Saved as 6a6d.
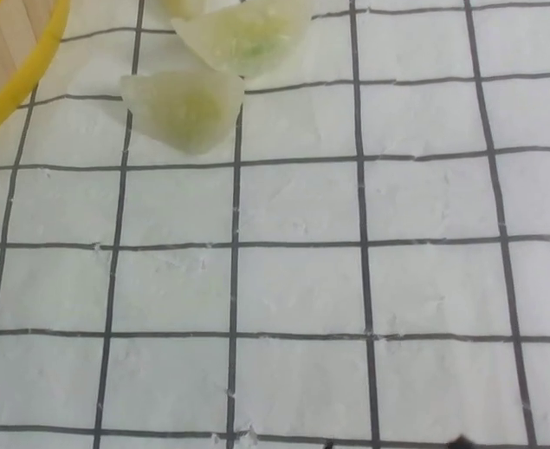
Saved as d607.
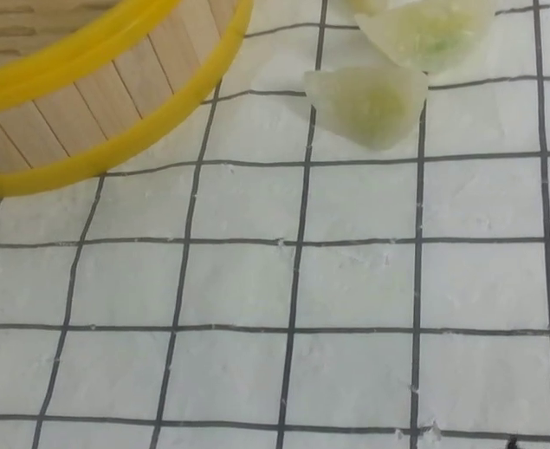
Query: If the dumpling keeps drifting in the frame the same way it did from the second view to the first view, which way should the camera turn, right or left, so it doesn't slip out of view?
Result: left
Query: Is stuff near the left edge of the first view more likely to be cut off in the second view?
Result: no
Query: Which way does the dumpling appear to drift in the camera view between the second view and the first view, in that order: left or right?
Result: left
